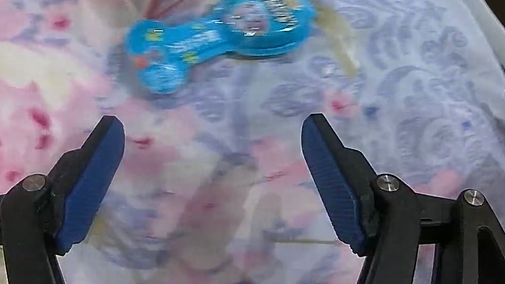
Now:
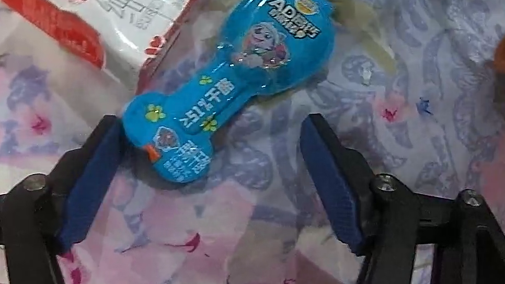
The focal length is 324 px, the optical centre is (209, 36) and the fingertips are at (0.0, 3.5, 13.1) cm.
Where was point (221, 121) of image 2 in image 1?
[199, 59]
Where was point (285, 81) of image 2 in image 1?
[258, 48]
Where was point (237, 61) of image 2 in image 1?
[226, 22]
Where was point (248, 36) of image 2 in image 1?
[240, 7]
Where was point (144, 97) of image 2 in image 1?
[148, 22]
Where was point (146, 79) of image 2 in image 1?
[154, 11]
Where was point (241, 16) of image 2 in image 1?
out of view
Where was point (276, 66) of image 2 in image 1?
[254, 34]
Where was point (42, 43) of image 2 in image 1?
out of view
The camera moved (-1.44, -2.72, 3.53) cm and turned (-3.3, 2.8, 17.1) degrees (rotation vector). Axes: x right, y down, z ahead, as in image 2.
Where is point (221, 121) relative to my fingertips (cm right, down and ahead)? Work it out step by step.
Match in image 1: (199, 59)
Lens distortion: small
Corrected for the turn = (199, 59) rotated by (3.3, -2.8, -17.1) degrees = (188, 45)
Disparity in y = 45 − 121 = -76 px
Pixels from centre = 45 − 36 = 9 px
Depth = (focal length × move down − pixels from centre × move ahead) / disparity = (324 × (-2.72) − 9 × 3.53) / (-76) = (-881.28 − 31.77) / (-76) = -913.05 / (-76) = 12.0 cm
Right of the camera = (x − centre x) × depth / focal length = (221 − 209) × 12.0 / 324 = 0.4 cm
Down from the camera = (y − centre y) × depth / focal length = (121 − 36) × 12.0 / 324 = 3.1 cm
From the fingertips = (right, down, depth) − fingertips = (0.4, 3.1, 12.0) − (0.0, 3.5, 13.1) = (0.4, -0.4, -1.1) cm
Would the fingertips close on that exact spot? yes
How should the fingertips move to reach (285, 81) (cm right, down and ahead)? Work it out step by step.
Match in image 1: (258, 48)
Lens distortion: small
Corrected for the turn = (258, 48) rotated by (3.3, -2.8, -17.1) degrees = (241, 17)
Disparity in y = 17 − 81 = -64 px
Pixels from centre = 17 − 36 = -19 px
Depth = (focal length × move down − pixels from centre × move ahead) / disparity = (324 × (-2.72) − (-19) × 3.53) / (-64) = (-881.28 − (-67.07)) / (-64) = -814.21 / (-64) = 12.7 cm
Right of the camera = (x − centre x) × depth / focal length = (285 − 209) × 12.7 / 324 = 3.0 cm
Down from the camera = (y − centre y) × depth / focal length = (81 − 36) × 12.7 / 324 = 1.8 cm
From the fingertips = (right, down, depth) − fingertips = (3.0, 1.8, 12.7) − (0.0, 3.5, 13.1) = (3.0, -1.7, -0.4) cm
Would the fingertips close on that exact spot? maybe
